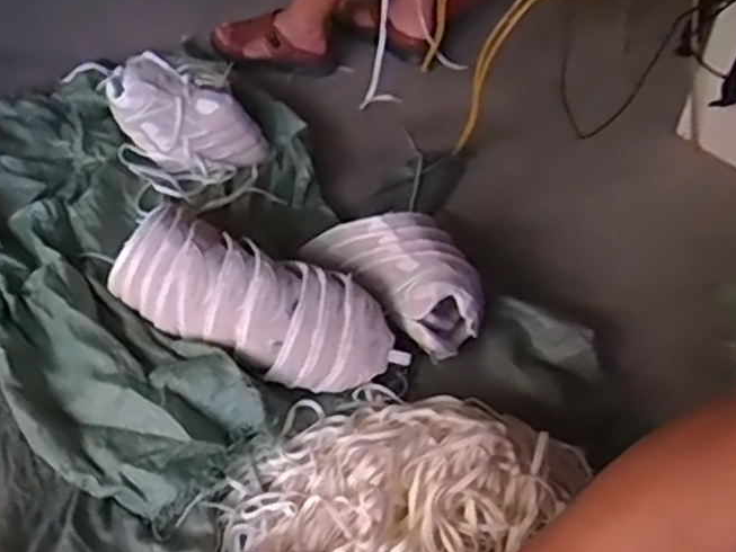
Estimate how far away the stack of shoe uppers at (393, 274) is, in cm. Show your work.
Edges: (331, 227), (475, 337)
Actual span ≈ 26.0 cm
Apparent span = √((475 − 331)² + (337 − 227)²) = 181 px
Focal length ≈ 820 px
Depth = focal length × actual span ÷ apparent span = 820 × 26.0 ÷ 181 = 117.8 cm
